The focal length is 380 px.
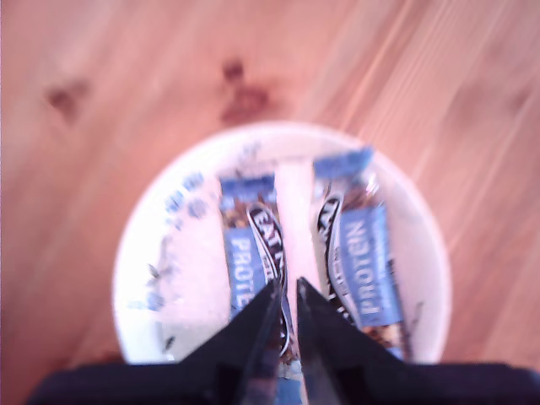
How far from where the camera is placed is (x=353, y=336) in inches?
3.52

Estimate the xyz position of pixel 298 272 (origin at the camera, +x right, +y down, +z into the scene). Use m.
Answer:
(0.015, 0.043, 0.250)

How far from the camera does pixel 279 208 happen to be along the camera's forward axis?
0.257m

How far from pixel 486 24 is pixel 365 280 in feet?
0.715

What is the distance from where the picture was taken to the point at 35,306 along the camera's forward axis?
0.261 m

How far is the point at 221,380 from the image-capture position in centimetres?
6.1

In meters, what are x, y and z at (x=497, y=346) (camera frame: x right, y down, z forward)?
(0.145, 0.091, 0.250)

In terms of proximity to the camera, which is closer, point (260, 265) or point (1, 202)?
point (260, 265)

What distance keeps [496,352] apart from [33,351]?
0.306 m

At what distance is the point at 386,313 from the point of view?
21.5cm

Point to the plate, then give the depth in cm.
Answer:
[194, 278], 25.0 cm

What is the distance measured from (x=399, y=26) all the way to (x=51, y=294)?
0.314 meters

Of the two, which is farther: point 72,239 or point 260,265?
point 72,239

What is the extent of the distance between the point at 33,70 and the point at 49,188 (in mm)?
93

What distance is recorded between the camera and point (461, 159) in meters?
0.271

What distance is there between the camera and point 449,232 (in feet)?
0.862

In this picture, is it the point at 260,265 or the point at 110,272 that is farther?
the point at 110,272

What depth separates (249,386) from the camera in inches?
3.20
